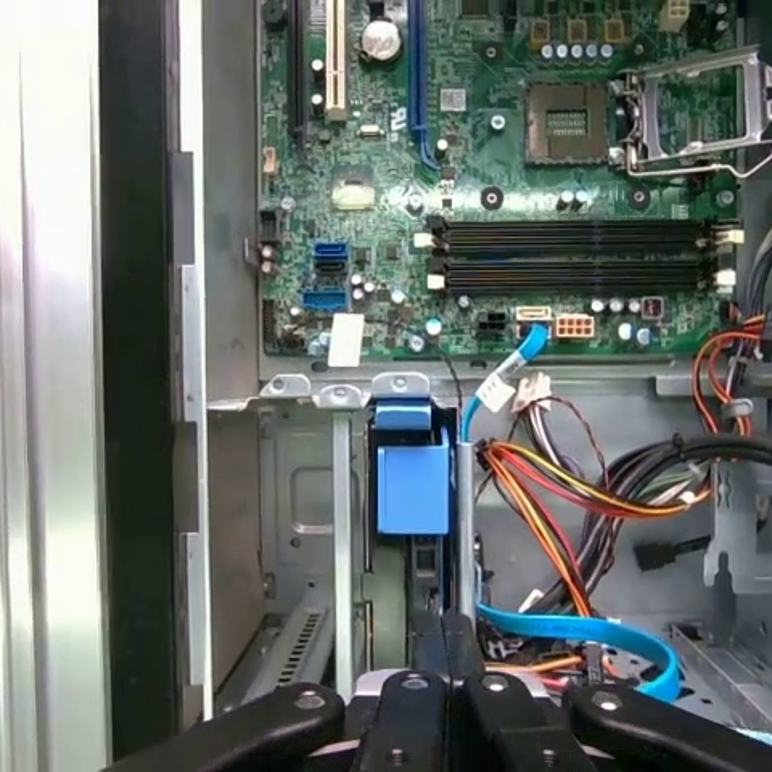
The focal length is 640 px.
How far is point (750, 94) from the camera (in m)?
0.299
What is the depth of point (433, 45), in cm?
32.7
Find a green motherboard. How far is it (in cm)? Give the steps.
Location: (454, 201)
Endpoints: (262, 180), (734, 180)
Span in pixels = 734 - 262 = 472 px
True span ≈ 24.2 cm
Distance = focal length × true span / span in pixels = 640 × 24.2 / 472 = 32.8 cm
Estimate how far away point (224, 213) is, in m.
0.285
